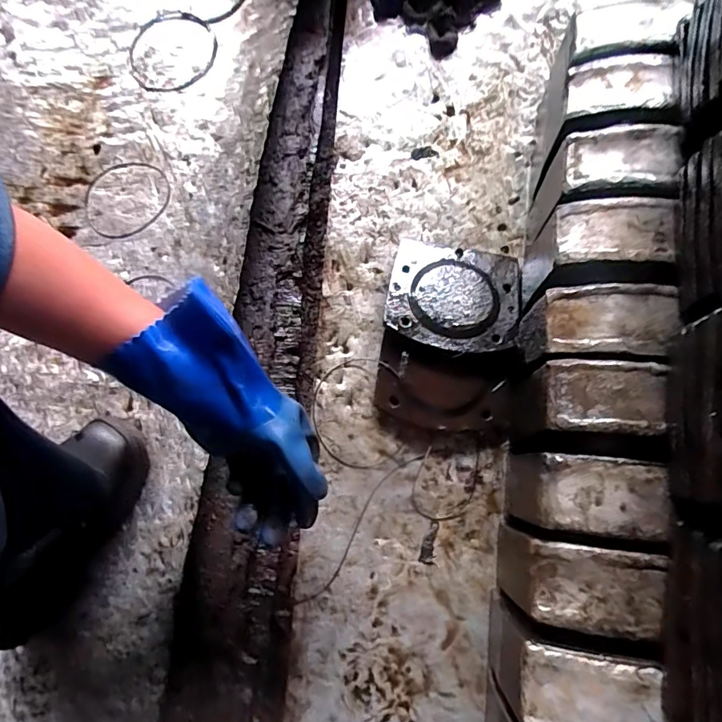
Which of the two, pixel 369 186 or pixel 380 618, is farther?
pixel 369 186

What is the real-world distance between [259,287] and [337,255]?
0.107 metres

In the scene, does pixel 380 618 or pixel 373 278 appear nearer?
pixel 380 618

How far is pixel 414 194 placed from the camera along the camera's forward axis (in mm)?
665

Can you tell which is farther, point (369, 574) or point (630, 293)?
point (369, 574)

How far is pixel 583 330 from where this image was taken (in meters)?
0.425

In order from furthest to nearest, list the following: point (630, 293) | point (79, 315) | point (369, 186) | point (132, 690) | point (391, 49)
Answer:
point (391, 49) > point (369, 186) > point (132, 690) > point (630, 293) > point (79, 315)

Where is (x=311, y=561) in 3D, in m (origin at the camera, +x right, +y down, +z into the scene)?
(-0.054, 0.219, 0.534)

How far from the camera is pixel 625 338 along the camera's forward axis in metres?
0.416

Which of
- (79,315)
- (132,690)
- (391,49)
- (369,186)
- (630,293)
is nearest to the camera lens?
(79,315)

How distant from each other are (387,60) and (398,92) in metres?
0.053

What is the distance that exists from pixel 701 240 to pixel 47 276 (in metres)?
0.494

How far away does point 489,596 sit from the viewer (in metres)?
0.541

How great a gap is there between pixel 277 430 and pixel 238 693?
0.310m

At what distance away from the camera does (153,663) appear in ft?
1.634

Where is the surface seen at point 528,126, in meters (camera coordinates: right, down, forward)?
(0.239, -0.333, 0.694)

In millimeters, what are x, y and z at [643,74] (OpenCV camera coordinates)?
(278, -283, 482)

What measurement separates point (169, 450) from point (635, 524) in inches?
18.44

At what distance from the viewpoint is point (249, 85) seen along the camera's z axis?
734 mm

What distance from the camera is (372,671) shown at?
20.47 inches

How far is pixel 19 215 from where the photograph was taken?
1.108ft

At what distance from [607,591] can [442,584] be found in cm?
20.8

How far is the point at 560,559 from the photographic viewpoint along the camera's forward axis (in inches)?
15.23
